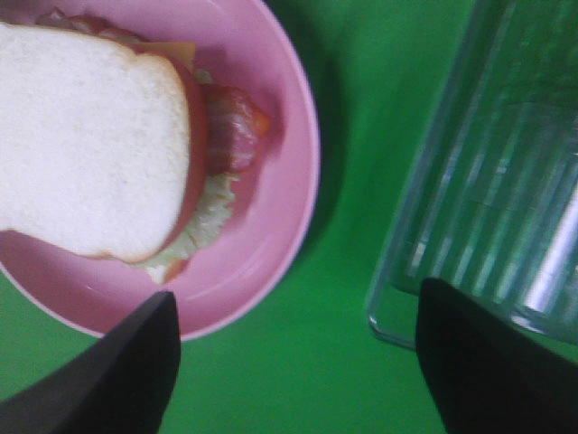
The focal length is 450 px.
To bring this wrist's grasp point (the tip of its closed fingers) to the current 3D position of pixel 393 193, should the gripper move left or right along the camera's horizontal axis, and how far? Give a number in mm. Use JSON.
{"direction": "right", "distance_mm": 54}

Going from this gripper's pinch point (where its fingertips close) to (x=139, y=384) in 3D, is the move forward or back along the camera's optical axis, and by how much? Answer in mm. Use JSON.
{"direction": "back", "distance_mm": 28}

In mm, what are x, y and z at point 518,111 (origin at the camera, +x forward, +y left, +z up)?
(211, -106, 41)

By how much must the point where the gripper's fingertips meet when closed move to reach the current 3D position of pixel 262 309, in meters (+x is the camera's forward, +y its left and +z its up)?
(0.144, 0.016, -0.032)

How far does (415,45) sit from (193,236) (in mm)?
145

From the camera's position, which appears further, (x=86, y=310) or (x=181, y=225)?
(x=86, y=310)

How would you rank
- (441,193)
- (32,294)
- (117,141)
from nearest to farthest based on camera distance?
(117,141), (441,193), (32,294)

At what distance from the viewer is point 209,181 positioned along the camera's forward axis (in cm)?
22.9

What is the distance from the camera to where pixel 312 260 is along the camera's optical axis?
0.825 ft

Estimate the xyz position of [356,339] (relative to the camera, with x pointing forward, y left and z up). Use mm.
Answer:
(254, -38, -78)

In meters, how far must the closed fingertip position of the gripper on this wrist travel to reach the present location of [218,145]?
0.118

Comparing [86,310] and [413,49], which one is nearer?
[413,49]

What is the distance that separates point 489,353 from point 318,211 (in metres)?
0.165

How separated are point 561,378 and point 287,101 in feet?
0.577

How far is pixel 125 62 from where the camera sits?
19.9 centimetres

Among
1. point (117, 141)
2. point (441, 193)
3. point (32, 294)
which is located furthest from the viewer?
point (32, 294)

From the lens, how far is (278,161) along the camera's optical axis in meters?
0.238

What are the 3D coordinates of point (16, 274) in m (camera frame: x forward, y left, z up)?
(0.258, 0.154, -0.041)

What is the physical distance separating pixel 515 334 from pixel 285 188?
0.519 feet

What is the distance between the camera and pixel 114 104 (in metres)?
0.203

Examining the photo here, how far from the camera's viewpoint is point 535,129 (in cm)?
21.1

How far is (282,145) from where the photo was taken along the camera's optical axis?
235mm

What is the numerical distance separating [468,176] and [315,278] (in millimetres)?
96

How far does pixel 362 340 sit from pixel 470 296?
6.3 centimetres

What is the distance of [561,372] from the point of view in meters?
0.075

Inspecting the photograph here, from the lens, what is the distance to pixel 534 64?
206 millimetres
